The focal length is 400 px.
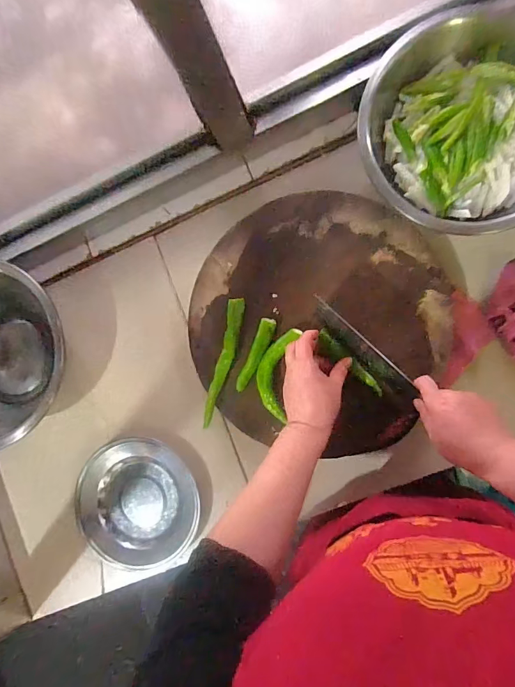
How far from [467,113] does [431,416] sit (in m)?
0.414

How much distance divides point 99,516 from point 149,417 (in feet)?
0.569

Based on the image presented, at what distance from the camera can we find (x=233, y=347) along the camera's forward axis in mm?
591

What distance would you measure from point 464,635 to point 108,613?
80.2 centimetres

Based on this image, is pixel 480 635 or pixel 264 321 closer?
pixel 480 635

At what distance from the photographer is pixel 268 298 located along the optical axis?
0.597 meters

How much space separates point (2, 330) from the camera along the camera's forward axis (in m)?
0.732

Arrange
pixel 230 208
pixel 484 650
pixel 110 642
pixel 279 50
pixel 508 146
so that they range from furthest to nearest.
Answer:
pixel 279 50, pixel 110 642, pixel 230 208, pixel 508 146, pixel 484 650

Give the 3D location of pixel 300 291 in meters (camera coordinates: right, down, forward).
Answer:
(0.067, -0.074, 0.590)

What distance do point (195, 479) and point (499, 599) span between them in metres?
0.473

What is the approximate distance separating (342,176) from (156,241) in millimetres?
310

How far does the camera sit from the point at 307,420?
18.68 inches

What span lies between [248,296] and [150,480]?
0.334m

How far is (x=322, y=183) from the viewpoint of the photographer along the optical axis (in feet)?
2.079

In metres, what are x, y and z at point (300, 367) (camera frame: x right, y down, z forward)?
(0.057, 0.031, 0.498)

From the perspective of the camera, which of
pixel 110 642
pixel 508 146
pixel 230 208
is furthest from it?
pixel 110 642

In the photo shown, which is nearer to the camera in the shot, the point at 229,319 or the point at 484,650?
the point at 484,650

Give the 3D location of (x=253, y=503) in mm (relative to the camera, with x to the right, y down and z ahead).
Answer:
(-1, 162, 398)

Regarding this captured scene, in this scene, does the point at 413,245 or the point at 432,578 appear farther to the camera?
the point at 413,245

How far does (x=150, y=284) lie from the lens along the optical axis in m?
0.690

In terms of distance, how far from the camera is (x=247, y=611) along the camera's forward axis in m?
0.338

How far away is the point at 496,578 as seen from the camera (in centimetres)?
23.6

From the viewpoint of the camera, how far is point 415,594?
0.240 m
